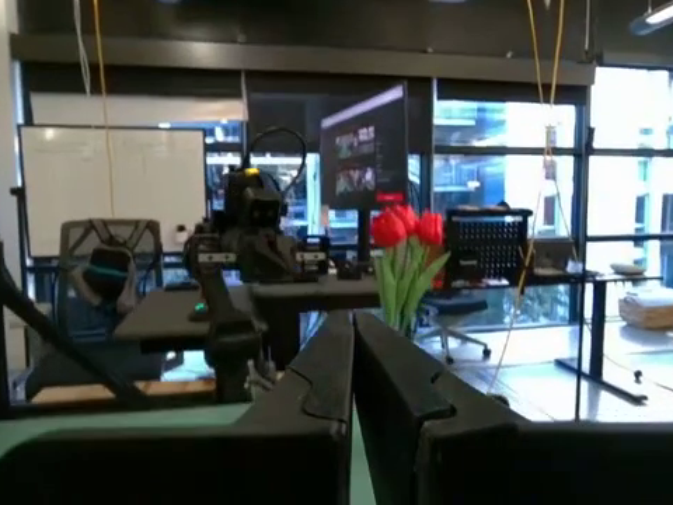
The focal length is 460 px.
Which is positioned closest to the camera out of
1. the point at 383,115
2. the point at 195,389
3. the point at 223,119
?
the point at 195,389

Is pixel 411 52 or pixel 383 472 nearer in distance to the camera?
pixel 383 472

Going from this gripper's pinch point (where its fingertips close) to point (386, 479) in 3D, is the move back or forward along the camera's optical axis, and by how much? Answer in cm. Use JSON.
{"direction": "back", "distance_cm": 3.3}

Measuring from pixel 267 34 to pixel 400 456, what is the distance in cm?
403.8

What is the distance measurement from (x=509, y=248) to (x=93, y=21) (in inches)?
131.98

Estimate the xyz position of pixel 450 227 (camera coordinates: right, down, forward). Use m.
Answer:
(0.604, -0.130, 2.446)

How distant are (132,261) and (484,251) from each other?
1819 millimetres

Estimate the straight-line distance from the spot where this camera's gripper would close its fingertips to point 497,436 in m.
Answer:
0.067

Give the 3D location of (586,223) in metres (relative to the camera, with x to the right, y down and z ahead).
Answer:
(2.429, -0.280, 4.515)

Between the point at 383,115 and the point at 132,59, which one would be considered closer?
the point at 383,115

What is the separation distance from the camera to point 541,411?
2760 millimetres

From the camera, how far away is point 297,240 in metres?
0.616

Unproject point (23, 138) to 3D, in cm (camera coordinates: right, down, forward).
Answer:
(-216.5, -78.9, 302.0)

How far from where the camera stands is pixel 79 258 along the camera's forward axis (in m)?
2.114

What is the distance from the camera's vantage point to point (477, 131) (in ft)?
13.723

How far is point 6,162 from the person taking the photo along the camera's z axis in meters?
3.099

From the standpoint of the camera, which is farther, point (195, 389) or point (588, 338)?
point (588, 338)

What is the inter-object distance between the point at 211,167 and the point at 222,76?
730 millimetres

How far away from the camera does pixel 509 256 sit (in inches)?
100.16

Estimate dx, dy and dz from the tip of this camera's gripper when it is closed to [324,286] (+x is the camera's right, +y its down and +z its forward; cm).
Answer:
(-3.7, 7.0, 106.4)

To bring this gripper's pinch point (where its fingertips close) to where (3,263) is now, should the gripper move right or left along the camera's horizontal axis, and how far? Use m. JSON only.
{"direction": "left", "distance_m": 0.518}

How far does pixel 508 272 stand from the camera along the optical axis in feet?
8.377

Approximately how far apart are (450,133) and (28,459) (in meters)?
4.356

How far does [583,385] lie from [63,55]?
4.426m

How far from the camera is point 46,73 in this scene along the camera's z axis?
3.242m

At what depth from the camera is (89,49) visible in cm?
330.4

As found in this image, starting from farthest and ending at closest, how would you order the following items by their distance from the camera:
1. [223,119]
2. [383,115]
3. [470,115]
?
[470,115] > [223,119] > [383,115]
